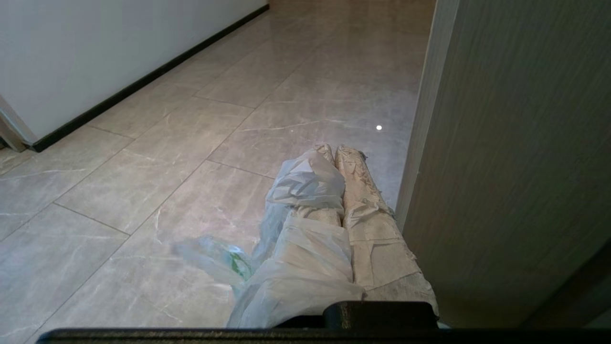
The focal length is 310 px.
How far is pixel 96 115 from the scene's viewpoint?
1561 millimetres

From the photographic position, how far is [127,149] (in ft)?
4.448

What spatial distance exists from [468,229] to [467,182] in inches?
2.91

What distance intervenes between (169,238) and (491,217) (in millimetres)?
934

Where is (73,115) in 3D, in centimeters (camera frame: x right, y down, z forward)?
(-111.5, -27.7, 146.6)

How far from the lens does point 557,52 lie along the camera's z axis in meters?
0.218

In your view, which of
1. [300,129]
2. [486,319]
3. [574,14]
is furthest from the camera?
[300,129]

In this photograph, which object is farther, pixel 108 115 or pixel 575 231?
pixel 108 115

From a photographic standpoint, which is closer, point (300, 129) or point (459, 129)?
point (459, 129)

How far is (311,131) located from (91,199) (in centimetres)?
89.7

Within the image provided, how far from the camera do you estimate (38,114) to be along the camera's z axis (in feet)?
4.388

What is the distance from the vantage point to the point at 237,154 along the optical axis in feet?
4.216

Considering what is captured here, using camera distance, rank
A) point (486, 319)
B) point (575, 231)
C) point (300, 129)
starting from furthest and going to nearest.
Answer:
point (300, 129) > point (486, 319) > point (575, 231)

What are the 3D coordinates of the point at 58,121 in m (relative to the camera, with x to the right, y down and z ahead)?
(-1.146, -0.242, 1.415)

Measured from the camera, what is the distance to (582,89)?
0.227 meters

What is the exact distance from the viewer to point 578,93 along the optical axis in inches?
9.04

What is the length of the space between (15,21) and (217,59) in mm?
979

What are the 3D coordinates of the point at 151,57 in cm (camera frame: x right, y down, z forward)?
(-89.5, -67.5, 177.6)

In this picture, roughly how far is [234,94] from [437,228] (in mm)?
1466

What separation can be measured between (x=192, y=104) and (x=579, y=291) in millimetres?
1606

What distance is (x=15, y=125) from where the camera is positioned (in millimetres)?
1280

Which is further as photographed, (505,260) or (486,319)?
(486,319)

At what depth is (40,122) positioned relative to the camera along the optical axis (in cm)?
135.2
